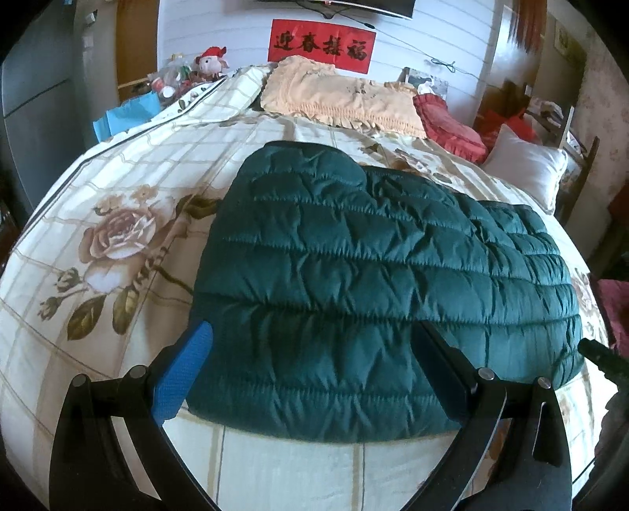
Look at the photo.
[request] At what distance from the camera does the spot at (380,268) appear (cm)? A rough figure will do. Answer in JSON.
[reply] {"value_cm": 15}
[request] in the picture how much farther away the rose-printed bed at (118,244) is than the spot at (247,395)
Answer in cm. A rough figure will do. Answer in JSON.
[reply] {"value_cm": 12}
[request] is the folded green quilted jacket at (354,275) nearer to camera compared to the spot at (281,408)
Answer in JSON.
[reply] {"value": false}
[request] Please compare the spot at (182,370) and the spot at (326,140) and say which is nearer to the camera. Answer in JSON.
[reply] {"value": "spot at (182,370)"}
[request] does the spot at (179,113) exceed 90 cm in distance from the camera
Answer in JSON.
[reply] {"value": false}
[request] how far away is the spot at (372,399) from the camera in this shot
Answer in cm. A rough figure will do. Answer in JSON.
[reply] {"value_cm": 12}
